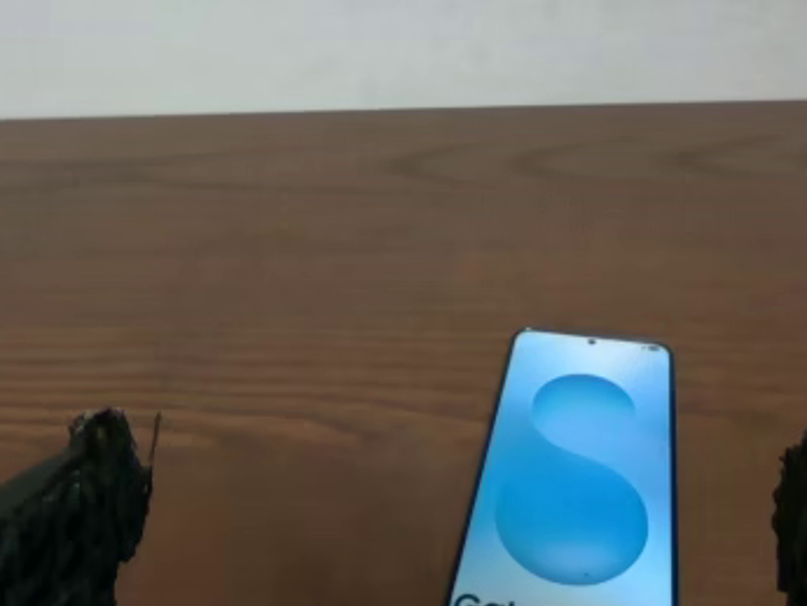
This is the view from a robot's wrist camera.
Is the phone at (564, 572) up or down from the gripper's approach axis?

down

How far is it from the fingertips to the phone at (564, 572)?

roughly 18.6 cm

